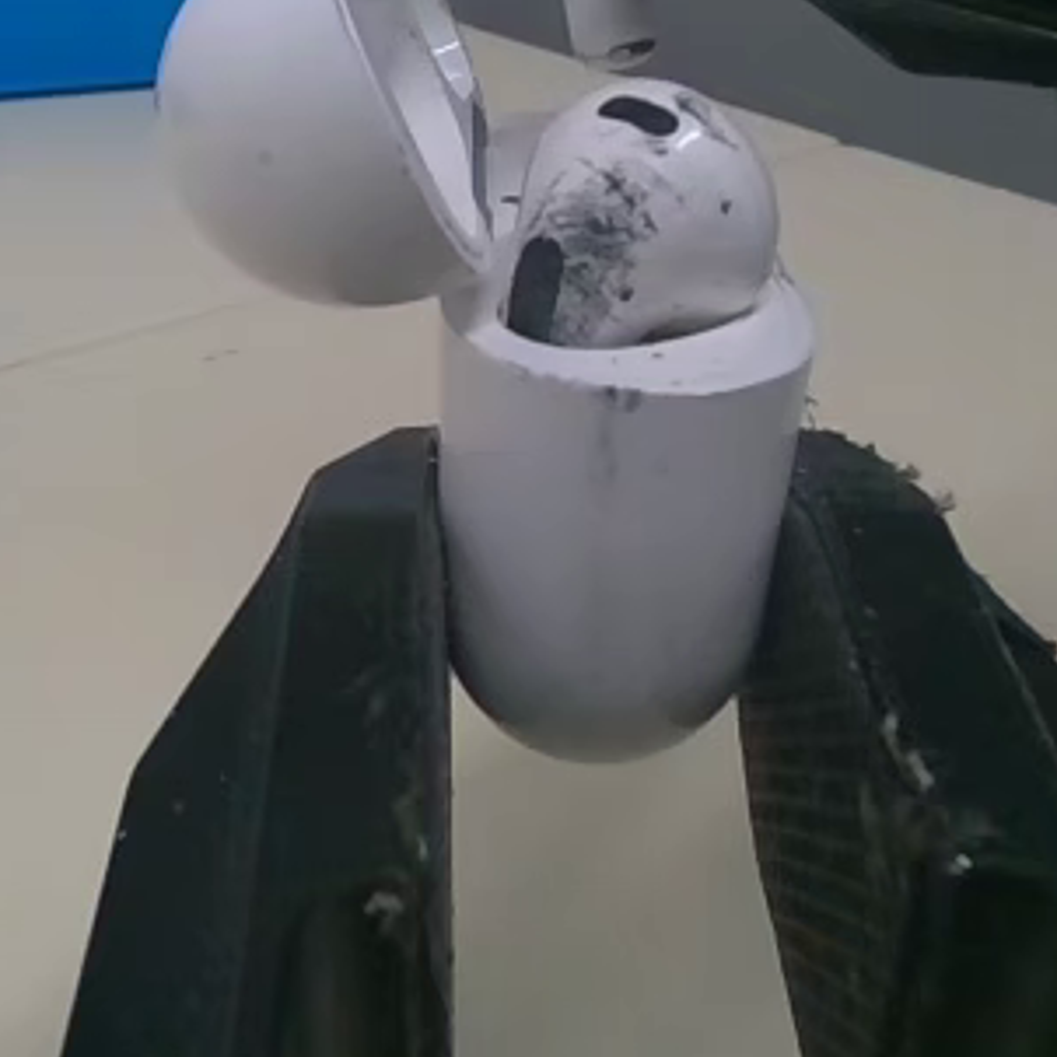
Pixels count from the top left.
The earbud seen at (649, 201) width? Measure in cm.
It's about 1.4 centimetres across.
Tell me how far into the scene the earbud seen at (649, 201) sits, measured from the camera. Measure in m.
Around 0.071 metres.
